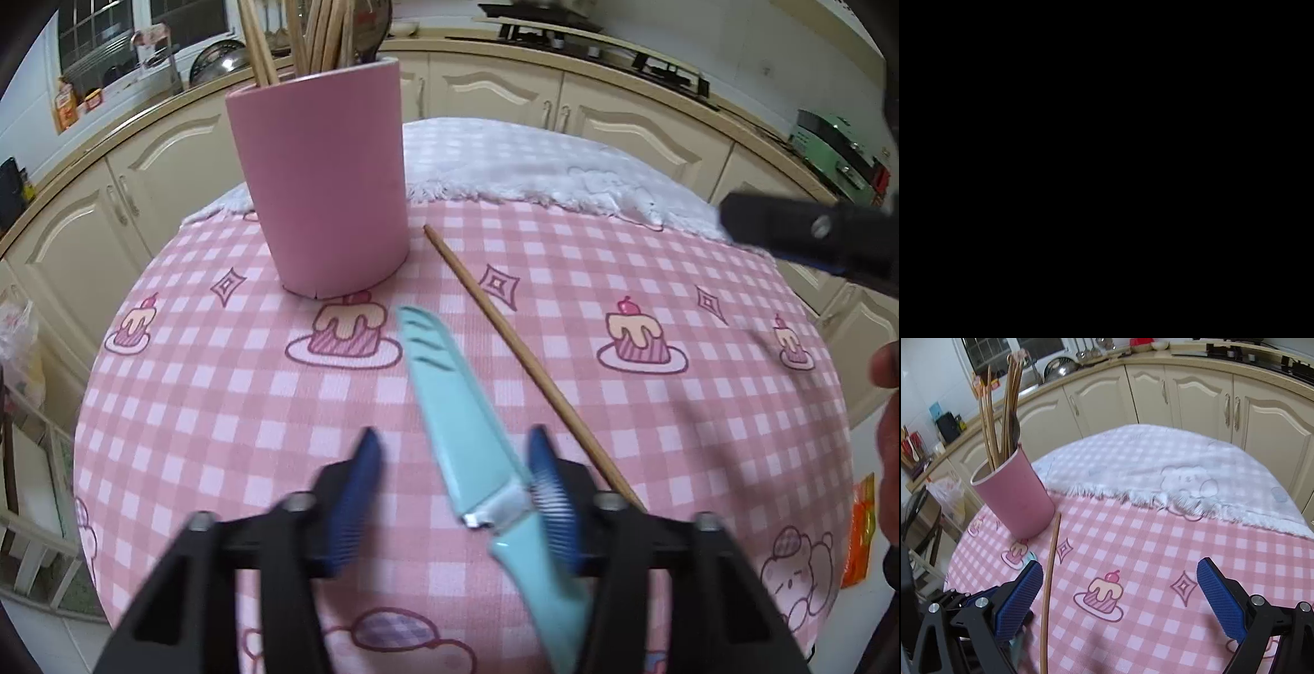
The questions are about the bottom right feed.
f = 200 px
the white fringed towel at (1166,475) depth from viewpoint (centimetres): 26
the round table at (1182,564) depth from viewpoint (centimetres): 17
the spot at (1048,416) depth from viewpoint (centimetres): 107
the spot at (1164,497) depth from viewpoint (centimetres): 23
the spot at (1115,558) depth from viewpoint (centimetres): 20
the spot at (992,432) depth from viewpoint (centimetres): 21
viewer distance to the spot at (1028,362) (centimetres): 111
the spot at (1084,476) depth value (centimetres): 31
